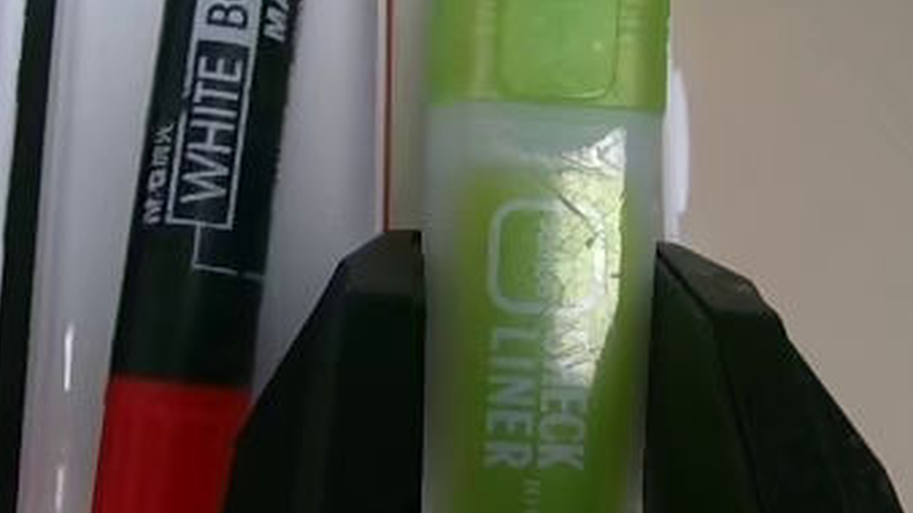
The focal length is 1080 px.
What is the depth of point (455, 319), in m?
0.111
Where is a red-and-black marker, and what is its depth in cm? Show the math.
Location: (228, 28)
Opposite edges: (142, 170), (270, 188)
Size in pixels = √((270 − 142)² + (188 − 170)²) = 129 px
True size ≈ 1.6 cm
Depth = focal length × true size ÷ size in pixels = 1080 × 1.6 ÷ 129 = 13.4 cm
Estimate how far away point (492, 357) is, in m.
0.110
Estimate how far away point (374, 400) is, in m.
0.088
